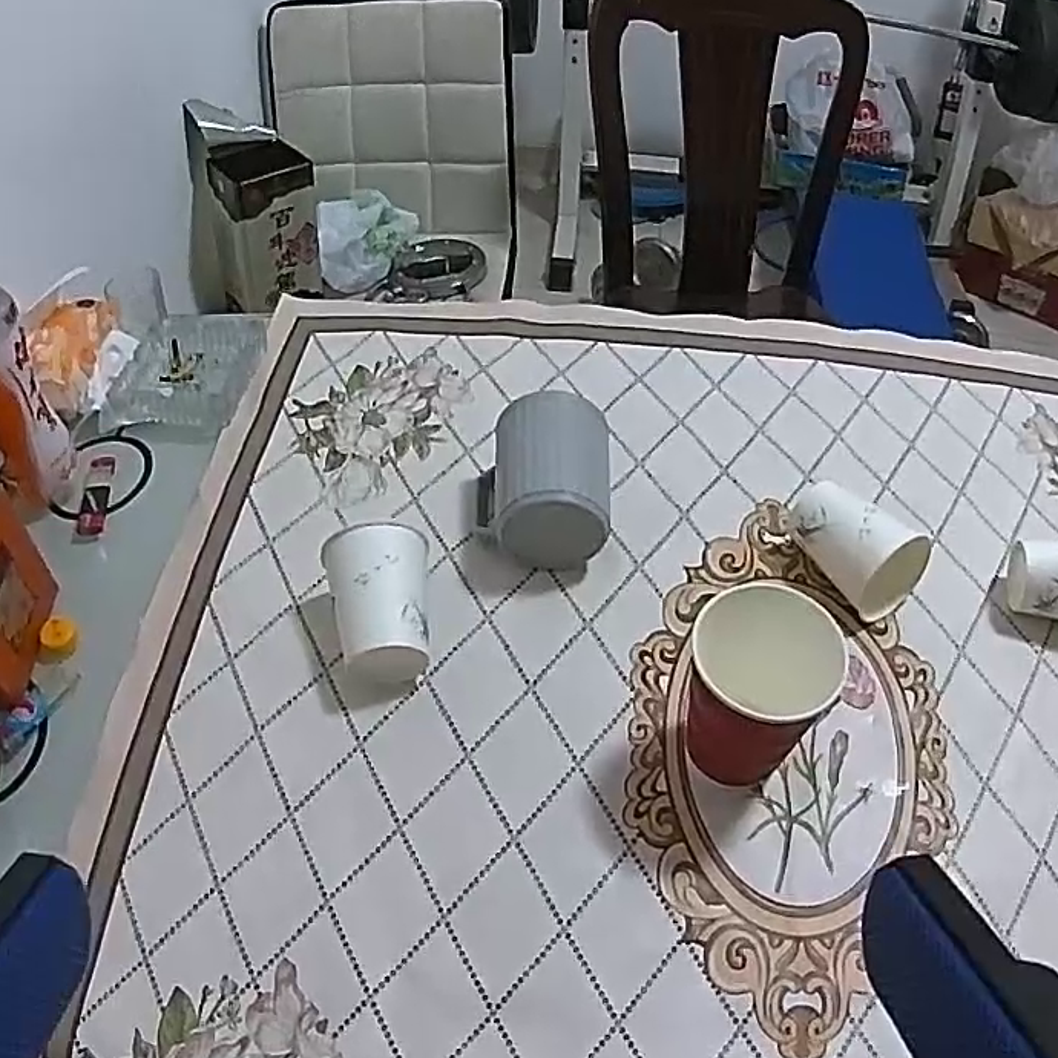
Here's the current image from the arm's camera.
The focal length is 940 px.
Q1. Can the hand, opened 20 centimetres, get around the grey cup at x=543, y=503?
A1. Yes

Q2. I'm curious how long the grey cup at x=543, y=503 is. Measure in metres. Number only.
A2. 0.127

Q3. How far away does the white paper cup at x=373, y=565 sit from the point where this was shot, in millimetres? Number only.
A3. 602

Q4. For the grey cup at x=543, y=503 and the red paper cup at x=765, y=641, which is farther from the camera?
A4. grey cup

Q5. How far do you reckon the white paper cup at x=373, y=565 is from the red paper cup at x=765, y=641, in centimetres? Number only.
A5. 25.0

